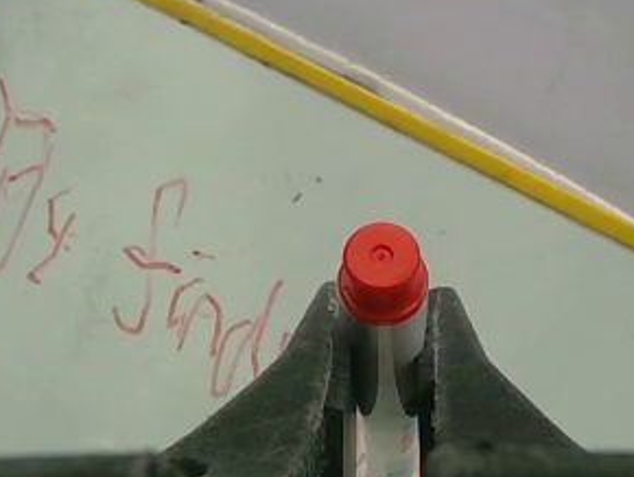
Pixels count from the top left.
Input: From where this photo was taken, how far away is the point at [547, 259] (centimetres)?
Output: 20.3 centimetres.
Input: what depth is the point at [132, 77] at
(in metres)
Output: 0.242 metres.
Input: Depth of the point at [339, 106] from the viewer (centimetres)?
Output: 22.3 centimetres.
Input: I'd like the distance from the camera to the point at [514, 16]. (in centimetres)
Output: 62.7 centimetres.
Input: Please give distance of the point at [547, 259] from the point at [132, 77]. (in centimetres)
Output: 12.3 centimetres.
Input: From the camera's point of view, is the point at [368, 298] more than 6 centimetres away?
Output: Yes.
